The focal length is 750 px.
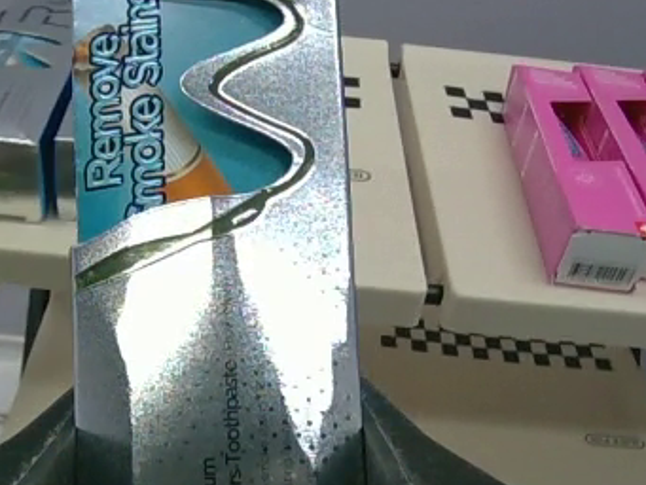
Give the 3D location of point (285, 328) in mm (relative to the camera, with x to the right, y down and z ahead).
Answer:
(-6, 14, 123)

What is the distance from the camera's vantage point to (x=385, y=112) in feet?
1.451

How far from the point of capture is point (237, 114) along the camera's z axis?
0.428 ft

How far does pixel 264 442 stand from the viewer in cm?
11.7

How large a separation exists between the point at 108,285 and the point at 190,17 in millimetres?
50

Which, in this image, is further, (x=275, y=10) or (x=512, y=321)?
(x=512, y=321)

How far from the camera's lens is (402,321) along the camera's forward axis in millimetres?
336

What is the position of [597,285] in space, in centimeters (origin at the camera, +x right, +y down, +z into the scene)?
(12.1, 1.9, 34.0)

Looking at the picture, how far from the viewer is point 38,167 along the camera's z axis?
0.997 ft

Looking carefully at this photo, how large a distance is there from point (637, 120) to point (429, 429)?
0.240m

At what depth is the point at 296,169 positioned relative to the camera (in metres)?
0.129

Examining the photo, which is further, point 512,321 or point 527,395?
point 527,395

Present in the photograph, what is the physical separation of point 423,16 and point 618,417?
0.342 meters

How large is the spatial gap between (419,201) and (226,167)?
0.887ft

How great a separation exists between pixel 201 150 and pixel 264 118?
1.2 centimetres

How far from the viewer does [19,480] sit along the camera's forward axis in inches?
3.45

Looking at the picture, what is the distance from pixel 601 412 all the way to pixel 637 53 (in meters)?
0.291

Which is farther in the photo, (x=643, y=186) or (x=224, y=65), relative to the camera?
(x=643, y=186)

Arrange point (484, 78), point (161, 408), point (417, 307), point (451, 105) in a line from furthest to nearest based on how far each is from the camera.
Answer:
point (484, 78), point (451, 105), point (417, 307), point (161, 408)

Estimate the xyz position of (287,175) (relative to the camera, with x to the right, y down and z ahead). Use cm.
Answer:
(-0.6, -1.1, 12.9)

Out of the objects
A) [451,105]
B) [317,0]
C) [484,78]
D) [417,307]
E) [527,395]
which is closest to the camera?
[317,0]

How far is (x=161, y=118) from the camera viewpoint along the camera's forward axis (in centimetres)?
12.9

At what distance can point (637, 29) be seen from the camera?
0.622 m
